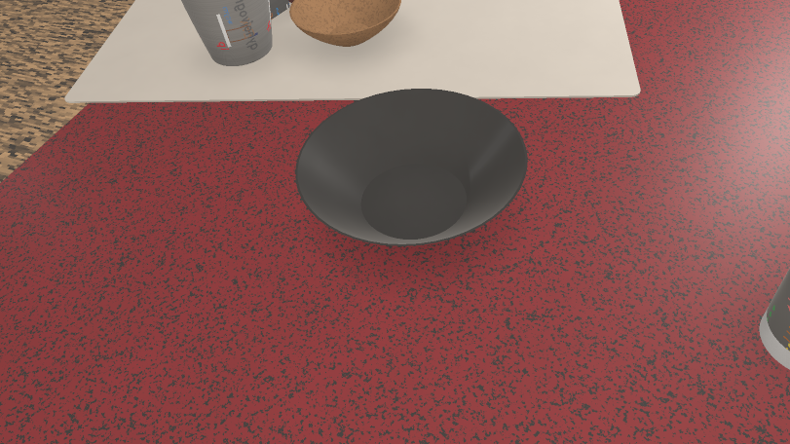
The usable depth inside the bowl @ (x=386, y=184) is 45 mm.
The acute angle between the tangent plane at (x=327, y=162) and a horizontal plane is 46 deg.
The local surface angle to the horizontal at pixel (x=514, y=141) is 48 deg.
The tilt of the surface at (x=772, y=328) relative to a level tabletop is 90 deg.
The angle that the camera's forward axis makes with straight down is 43 deg.
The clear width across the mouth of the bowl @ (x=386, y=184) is 169 mm.
